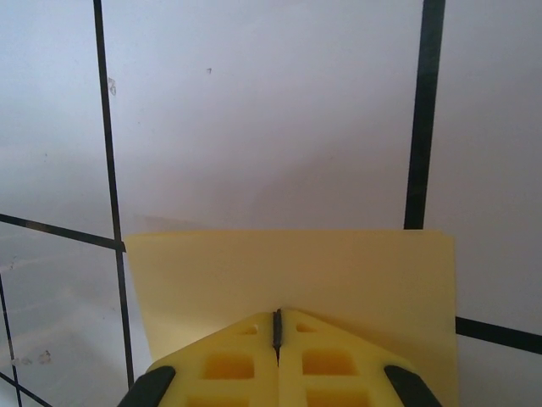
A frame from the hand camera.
nearest pick (point <399, 30>, point <185, 227>): point <399, 30>
nearest pick (point <35, 58>, the white worktop at <255, 110>): the white worktop at <255, 110>
point <35, 58> to the white worktop at <255, 110> dist: 10.1 cm
depth reading for point <485, 264>: 6.8 cm
measured depth of point <336, 311>: 8.5 cm
distance from camera to point <304, 13>: 7.6 cm
camera range to point <243, 101>: 8.8 cm
